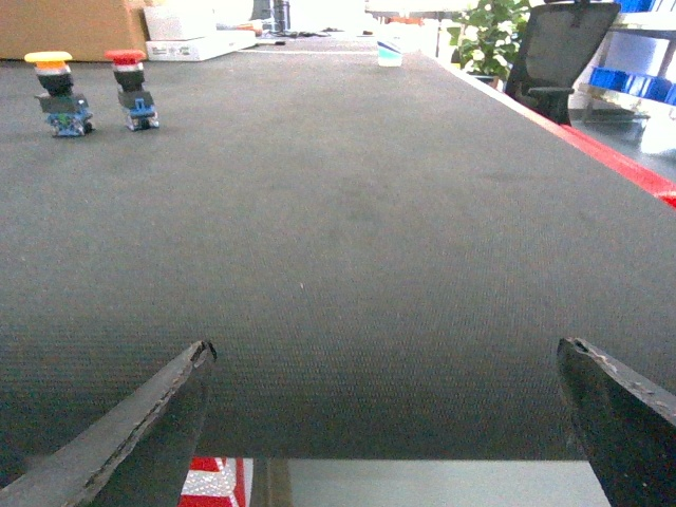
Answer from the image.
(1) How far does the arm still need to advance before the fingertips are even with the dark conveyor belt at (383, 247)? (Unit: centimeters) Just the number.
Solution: 14.7
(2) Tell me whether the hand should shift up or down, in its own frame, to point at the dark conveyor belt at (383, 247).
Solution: down
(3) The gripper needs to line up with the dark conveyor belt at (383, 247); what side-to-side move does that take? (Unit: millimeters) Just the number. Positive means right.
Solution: 12
